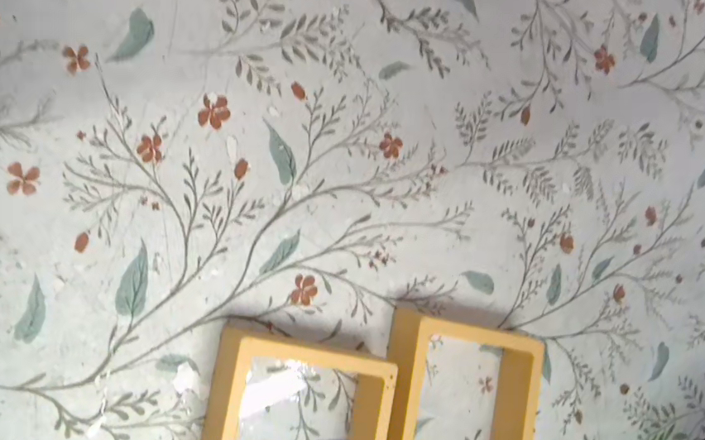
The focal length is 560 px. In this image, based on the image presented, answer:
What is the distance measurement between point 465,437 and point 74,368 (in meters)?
0.224

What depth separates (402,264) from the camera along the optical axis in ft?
1.052

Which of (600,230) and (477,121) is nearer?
(477,121)

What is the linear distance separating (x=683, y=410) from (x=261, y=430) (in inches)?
12.64

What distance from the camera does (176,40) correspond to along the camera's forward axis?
0.787 ft

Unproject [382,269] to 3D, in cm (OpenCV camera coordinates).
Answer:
(1.2, 2.4, 31.3)

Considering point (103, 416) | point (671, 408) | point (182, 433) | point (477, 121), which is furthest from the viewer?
point (671, 408)

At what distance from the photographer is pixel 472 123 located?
1.135ft

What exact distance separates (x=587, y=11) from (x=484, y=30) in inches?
3.57

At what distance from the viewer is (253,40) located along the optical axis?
0.860ft

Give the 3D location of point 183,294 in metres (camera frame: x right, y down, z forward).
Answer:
(-0.079, 0.033, 0.249)

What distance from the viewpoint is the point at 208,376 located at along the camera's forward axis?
0.259 meters

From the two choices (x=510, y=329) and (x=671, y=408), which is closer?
(x=510, y=329)

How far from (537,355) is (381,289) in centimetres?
10.0

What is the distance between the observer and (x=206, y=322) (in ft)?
0.841

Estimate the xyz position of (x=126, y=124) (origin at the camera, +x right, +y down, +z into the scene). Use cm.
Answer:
(-10.0, -3.9, 22.8)

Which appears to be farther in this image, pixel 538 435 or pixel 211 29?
pixel 538 435

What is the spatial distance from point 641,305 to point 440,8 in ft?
0.773

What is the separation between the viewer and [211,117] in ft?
0.826

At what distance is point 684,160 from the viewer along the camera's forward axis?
1.519 feet

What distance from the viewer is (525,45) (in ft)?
1.211

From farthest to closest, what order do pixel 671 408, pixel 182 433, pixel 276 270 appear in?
pixel 671 408 → pixel 276 270 → pixel 182 433

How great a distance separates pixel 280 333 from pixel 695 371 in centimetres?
32.7
